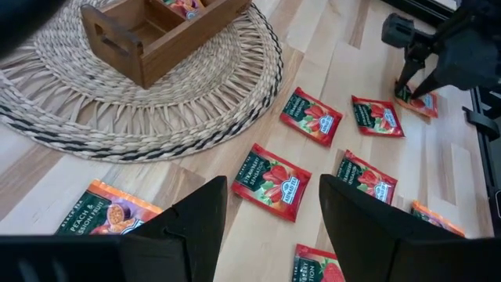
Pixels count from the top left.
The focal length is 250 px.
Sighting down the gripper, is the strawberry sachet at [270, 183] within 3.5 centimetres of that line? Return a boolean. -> false
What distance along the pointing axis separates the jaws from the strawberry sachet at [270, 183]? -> Roughly 14.9 centimetres ahead of the tips.
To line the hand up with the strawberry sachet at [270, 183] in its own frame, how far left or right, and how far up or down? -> Move 1.0 centimetres right and 8.1 centimetres down.
